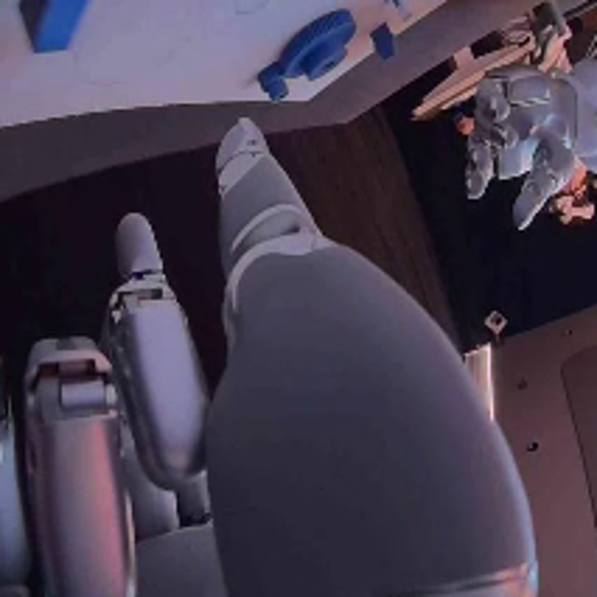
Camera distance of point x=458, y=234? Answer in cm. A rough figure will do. about 276 centimeters
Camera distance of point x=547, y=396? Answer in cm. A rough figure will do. about 206 centimeters
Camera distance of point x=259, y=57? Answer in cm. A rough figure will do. about 24 centimeters
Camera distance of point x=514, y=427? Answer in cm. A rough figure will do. about 204 centimeters
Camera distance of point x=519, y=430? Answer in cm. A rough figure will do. about 200 centimeters
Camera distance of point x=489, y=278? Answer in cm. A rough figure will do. about 276 centimeters
